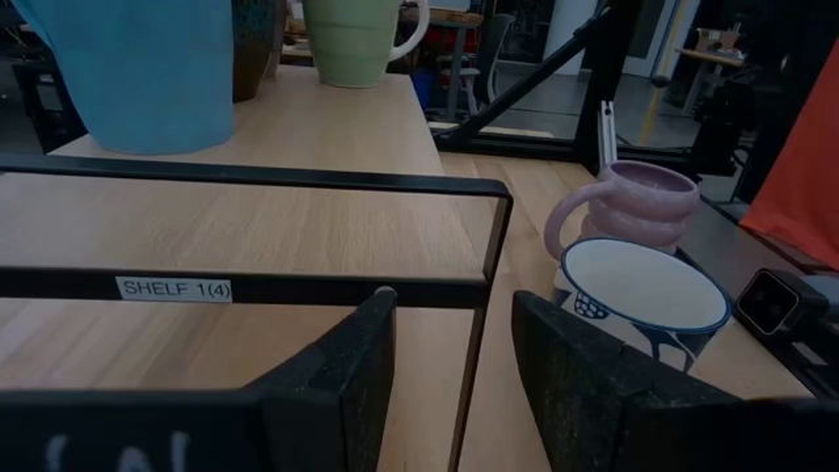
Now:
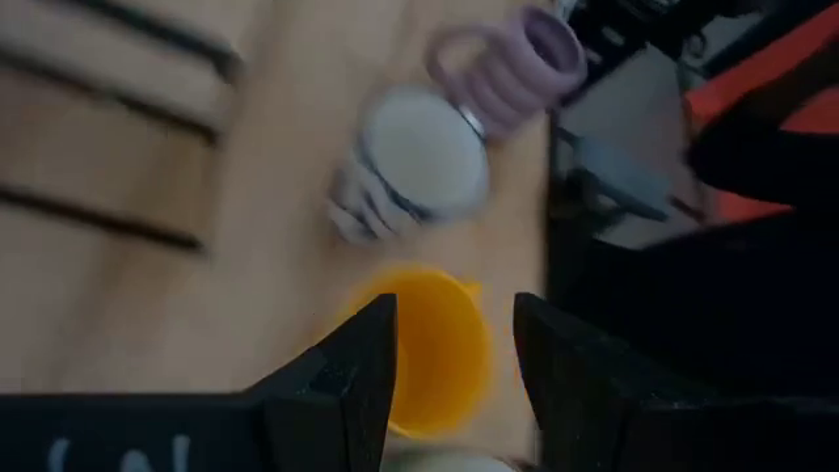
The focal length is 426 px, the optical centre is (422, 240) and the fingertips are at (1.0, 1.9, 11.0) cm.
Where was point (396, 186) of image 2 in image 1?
[649, 321]
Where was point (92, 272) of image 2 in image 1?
out of view
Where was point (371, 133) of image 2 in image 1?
[572, 282]
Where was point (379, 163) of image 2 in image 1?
[609, 302]
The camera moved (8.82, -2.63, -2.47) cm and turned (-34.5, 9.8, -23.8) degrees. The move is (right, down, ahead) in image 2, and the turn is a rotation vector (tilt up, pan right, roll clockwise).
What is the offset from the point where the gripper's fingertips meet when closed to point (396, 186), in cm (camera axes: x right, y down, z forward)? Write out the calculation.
In image 1: (649, 321)
Lens distortion: small
With the camera's turn undone = (649, 321) rotated by (34.5, -9.8, 23.8) degrees = (569, 133)
Disparity in x = 569 - 396 = 173 px
Pixels from centre = 569 - 422 = 147 px
Depth = (focal length × move right - pixels from centre × move ahead) / disparity = (426 × 8.82 - 147 × (-2.47)) / 173 = (3757.32 - (-363.09)) / 173 = 4120.41 / 173 = 23.8 cm
Right of the camera = (x - centre x) × depth / focal length = (396 - 422) × 23.8 / 426 = -1.5 cm
Down from the camera = (y - centre y) × depth / focal length = (186 - 240) × 23.8 / 426 = -3.0 cm
Offset = (right, down, depth) - fingertips = (-1.5, -3.0, 23.8) - (1.0, 1.9, 11.0) = (-2.5, -4.9, 12.8) cm
Between the fingers? no
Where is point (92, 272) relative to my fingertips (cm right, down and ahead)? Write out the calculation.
In image 1: out of view, so can't triangulate
Estimated depth ≈ 24.6 cm
Right of the camera ≈ -19.3 cm
Down from the camera ≈ 1.9 cm
Offset = (right, down, depth) - fingertips = (-19.3, 1.9, 24.6) - (1.0, 1.9, 11.0) = (-20.3, 0.0, 13.6) cm
Between the fingers? no
